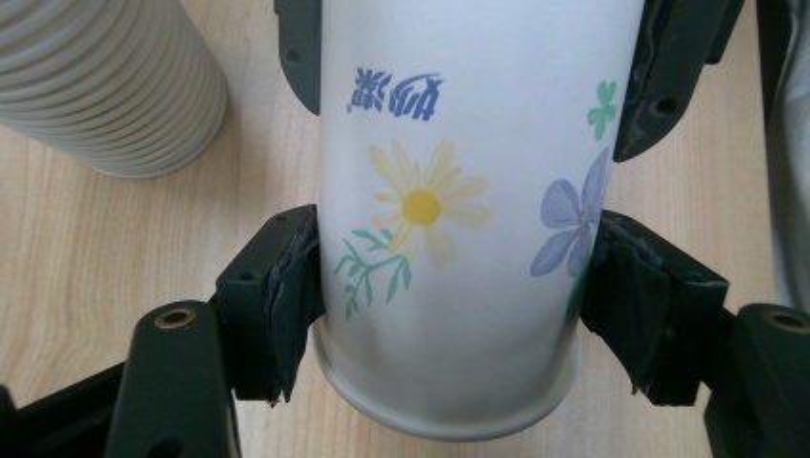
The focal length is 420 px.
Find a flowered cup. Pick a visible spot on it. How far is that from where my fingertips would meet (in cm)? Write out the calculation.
Where the fingertips would meet: pixel (440, 256), depth ≈ 11.4 cm
Flowered cup: pixel (474, 90), depth ≈ 5.9 cm
Ahead = object depth - fingertip depth = 5.9 - 11.4 = -5.5 cm
Right of the fingertips ≈ 0.0 cm
Down from the fingertips ≈ -2.7 cm
Straight-line distance = sqrt(ahead^2 + right^2 + down^2) = sqrt((-5.5)^2 + 0.0^2 + (-2.7)^2) = 6.1 cm
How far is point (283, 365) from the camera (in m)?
0.076
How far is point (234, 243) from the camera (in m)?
0.175
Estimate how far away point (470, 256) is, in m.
0.069
